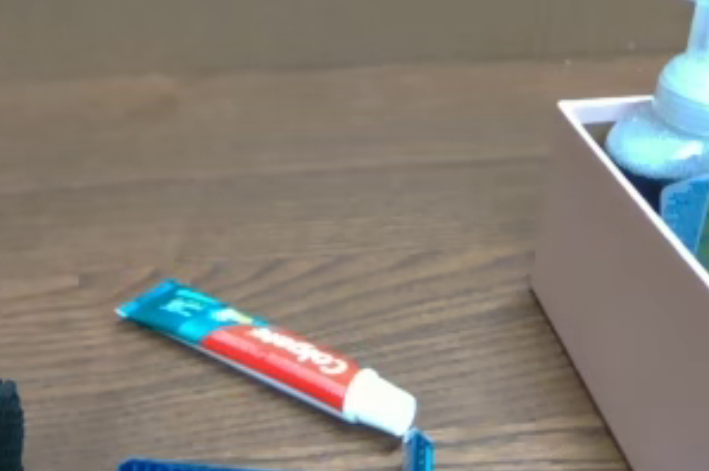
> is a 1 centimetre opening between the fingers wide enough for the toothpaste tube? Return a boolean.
False
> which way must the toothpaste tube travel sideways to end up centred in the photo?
Right.
